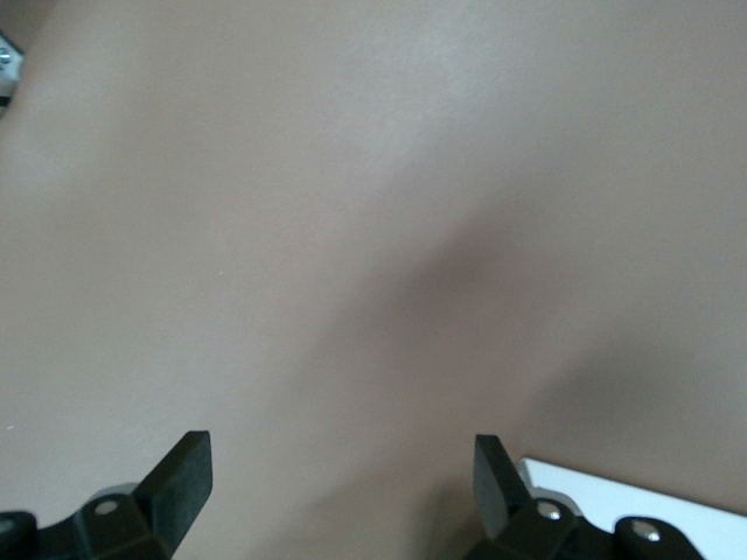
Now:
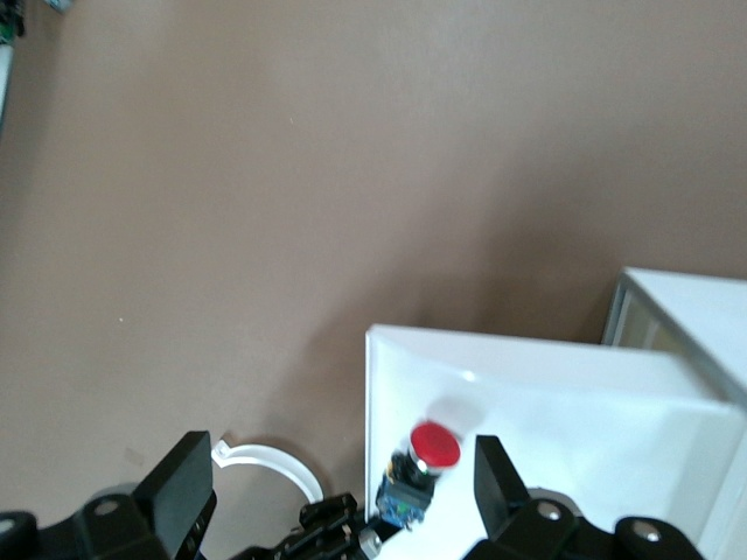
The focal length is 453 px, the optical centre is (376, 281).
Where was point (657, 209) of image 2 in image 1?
[560, 414]
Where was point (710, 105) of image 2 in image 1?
[613, 336]
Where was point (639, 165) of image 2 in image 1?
[548, 374]
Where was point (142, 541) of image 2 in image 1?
on the gripper
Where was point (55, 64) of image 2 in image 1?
out of view
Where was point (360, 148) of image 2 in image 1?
[287, 314]
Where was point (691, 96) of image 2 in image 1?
[598, 326]
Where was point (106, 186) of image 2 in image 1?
[13, 298]
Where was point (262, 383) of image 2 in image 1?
hidden
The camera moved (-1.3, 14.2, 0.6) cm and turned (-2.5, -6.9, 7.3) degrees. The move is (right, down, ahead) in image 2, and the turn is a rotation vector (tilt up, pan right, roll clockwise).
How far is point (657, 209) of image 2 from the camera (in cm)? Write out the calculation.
In image 1: (560, 414)
Lens distortion: small
Without the rotation = (560, 414) rotated by (2.5, 6.9, -7.3) degrees = (640, 371)
Disparity in y = 371 - 209 = 162 px
Pixels from centre = 371 - 281 = 90 px
Depth = (focal length * move down - pixels from centre * move ahead) / disparity = (453 * 14.2 - 90 * 0.6) / 162 = (6432.6 - 54) / 162 = 6378.6 / 162 = 39.4 cm
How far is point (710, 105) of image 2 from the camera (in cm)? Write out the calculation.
In image 1: (613, 336)
Lens distortion: small
Without the rotation = (613, 336) rotated by (2.5, 6.9, -7.3) degrees = (691, 283)
Disparity in y = 283 - 105 = 178 px
Pixels from centre = 283 - 281 = 2 px
Depth = (focal length * move down - pixels from centre * move ahead) / disparity = (453 * 14.2 - 2 * 0.6) / 178 = (6432.6 - 1.2) / 178 = 6431.4 / 178 = 36.1 cm
